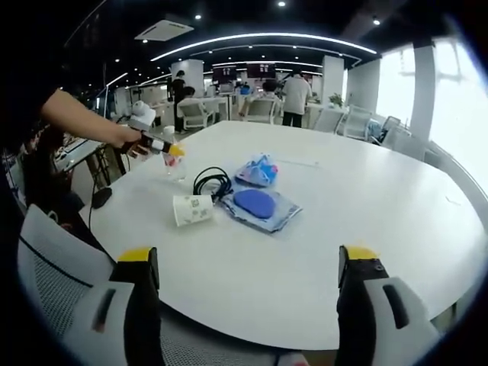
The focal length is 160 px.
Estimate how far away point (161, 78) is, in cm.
467.7
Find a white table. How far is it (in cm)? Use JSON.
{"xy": [366, 206], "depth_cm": 37.4}
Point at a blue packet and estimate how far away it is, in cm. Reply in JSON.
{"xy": [258, 171], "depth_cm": 43.4}
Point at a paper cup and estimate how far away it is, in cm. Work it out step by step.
Position in the image: (192, 209)
Edge pixels: (192, 195), (193, 224)
Size in pixels = √((193 - 192)² + (224 - 195)²) = 29 px
Physical size ≈ 6.1 cm
Depth = focal length · physical size / size in pixels = 160 · 6.1 / 29 = 33.7 cm
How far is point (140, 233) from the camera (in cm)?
29.9
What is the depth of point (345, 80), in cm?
411.0
